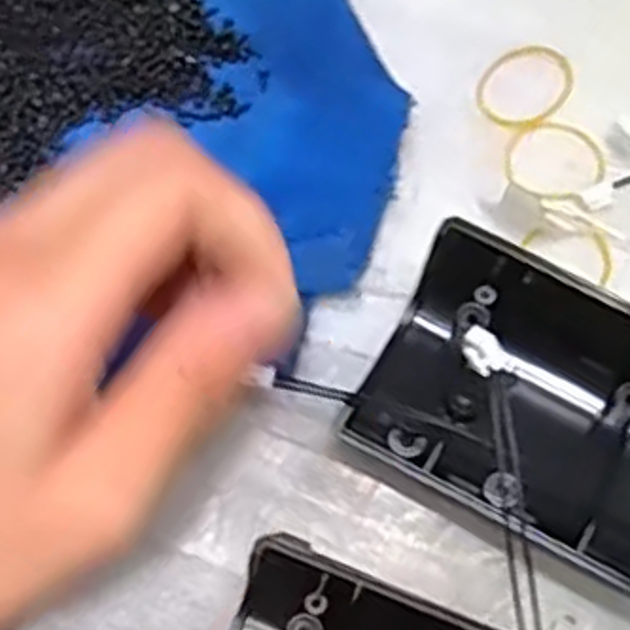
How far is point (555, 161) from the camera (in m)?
0.334
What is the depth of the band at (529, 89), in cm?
34.3
